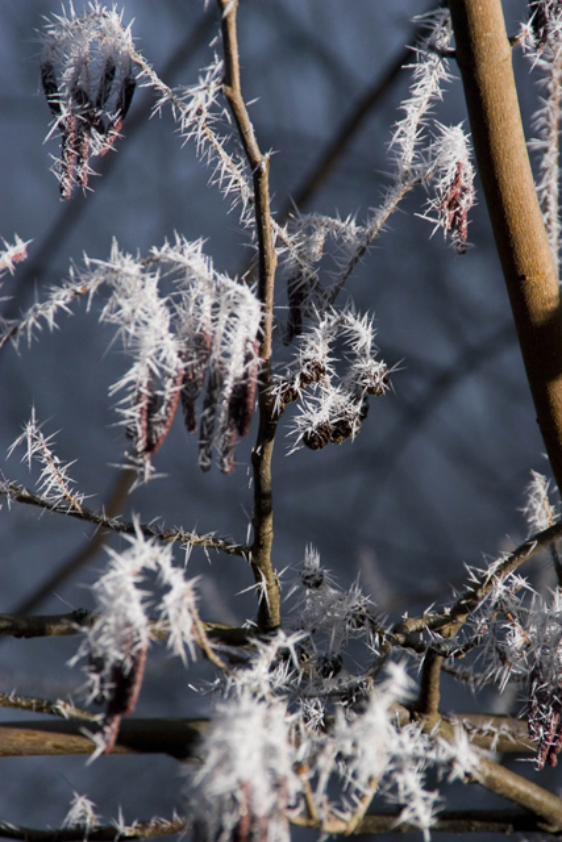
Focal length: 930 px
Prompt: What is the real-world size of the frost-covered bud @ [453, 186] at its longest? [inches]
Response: 1.4

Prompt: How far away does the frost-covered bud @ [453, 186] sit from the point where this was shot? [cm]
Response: 26.4

